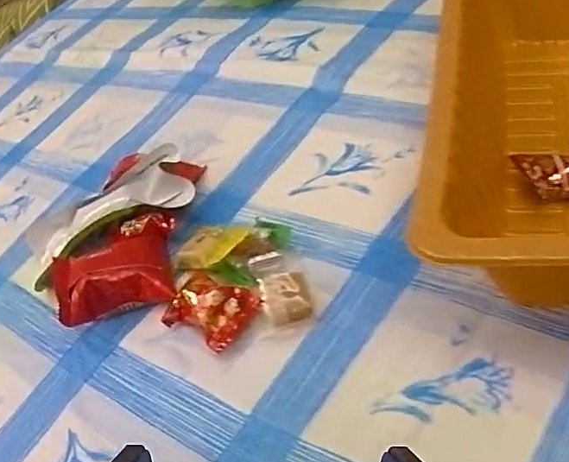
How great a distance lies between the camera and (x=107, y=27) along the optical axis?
650mm

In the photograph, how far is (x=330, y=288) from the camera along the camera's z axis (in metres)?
0.308

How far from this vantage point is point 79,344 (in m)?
0.330

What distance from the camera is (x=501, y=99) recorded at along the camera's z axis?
14.10 inches

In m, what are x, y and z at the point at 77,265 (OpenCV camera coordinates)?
(-0.109, 0.017, 0.328)

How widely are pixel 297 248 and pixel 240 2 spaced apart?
0.324m

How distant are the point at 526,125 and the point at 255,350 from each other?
0.646ft

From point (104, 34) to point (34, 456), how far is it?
47.6cm

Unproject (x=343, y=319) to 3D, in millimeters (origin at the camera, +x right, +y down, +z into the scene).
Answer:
(27, 40, 293)

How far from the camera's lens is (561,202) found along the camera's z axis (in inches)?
11.87

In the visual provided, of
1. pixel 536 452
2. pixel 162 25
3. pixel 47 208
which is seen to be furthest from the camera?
pixel 162 25

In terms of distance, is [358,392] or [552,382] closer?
[552,382]

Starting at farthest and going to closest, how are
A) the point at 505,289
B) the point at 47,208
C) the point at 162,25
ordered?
the point at 162,25 → the point at 47,208 → the point at 505,289

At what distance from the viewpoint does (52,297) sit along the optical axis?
365mm

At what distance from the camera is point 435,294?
288mm

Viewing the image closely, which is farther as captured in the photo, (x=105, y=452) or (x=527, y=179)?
(x=527, y=179)

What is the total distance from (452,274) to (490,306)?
0.027m

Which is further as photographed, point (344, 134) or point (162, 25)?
point (162, 25)

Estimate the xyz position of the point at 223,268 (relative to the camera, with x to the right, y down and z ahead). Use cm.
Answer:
(-3.0, 1.9, 32.0)

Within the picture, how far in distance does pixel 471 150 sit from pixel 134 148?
0.852ft

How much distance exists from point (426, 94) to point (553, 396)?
222 millimetres

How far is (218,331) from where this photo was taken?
29.7 cm

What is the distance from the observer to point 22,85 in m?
0.624
